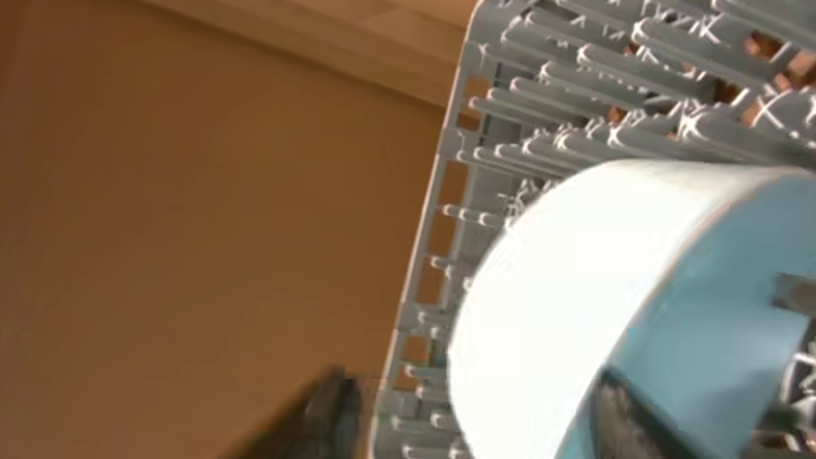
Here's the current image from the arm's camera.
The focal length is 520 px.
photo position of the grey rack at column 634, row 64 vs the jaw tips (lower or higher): higher
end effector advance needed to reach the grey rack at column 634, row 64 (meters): 0.236
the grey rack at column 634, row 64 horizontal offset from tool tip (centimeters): right 9.3
